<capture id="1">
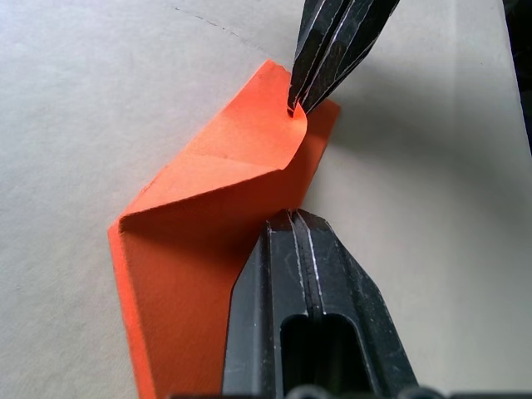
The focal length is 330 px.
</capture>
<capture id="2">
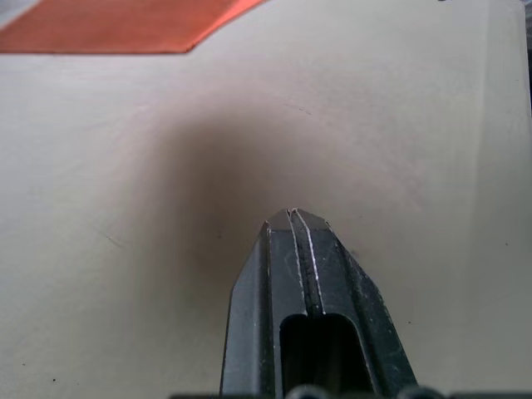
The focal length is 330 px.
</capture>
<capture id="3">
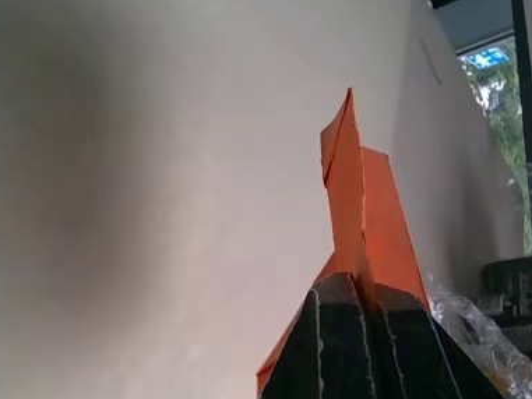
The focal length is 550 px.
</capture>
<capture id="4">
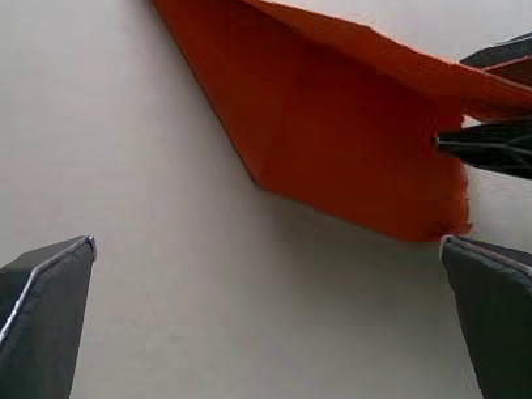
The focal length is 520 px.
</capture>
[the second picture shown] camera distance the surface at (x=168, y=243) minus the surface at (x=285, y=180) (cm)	-2.5
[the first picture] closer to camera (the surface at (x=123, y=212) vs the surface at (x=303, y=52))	surface at (x=123, y=212)
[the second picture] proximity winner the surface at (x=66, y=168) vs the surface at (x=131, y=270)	surface at (x=131, y=270)
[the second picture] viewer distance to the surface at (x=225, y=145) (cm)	15.7
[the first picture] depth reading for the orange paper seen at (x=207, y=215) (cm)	9.0
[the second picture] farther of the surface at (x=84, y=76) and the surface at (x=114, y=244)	surface at (x=84, y=76)
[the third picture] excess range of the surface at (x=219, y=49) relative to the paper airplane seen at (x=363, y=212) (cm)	13.3
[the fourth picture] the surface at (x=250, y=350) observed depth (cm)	14.6
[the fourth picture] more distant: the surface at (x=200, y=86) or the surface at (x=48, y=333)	surface at (x=200, y=86)
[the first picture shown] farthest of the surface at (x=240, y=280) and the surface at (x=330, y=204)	surface at (x=330, y=204)
